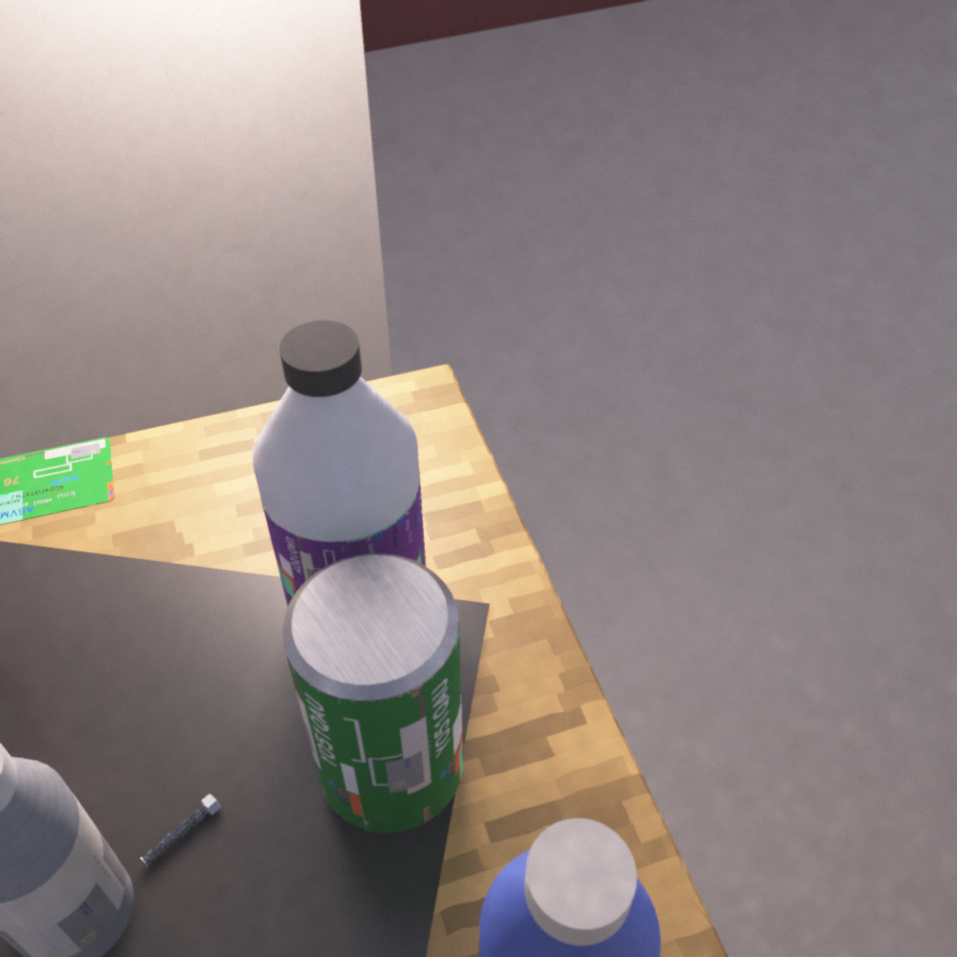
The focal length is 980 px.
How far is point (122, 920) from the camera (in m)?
0.40
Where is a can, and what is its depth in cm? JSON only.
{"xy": [379, 688], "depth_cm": 34.7}
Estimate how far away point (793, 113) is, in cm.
278.1
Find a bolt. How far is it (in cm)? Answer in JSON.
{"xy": [183, 828], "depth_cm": 43.0}
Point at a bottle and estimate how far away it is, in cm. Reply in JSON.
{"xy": [335, 461], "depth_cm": 38.4}
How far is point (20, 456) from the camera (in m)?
0.59
